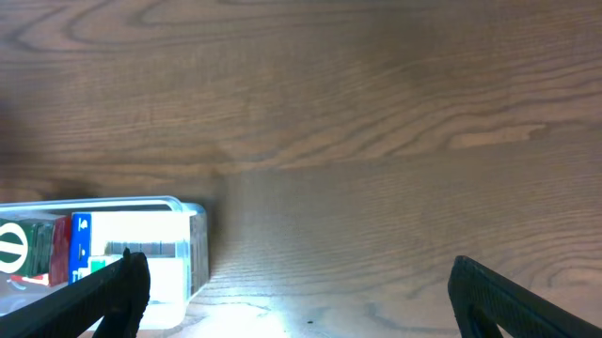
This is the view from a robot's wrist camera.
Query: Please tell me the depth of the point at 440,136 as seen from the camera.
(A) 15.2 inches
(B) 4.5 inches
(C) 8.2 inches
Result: A
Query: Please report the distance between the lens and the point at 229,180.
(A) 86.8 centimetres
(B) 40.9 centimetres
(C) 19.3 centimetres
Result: B
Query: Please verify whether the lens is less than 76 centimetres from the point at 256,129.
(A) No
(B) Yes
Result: B
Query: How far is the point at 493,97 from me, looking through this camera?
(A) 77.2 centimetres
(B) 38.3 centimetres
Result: B
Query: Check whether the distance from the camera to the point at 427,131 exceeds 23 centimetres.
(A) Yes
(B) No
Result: A
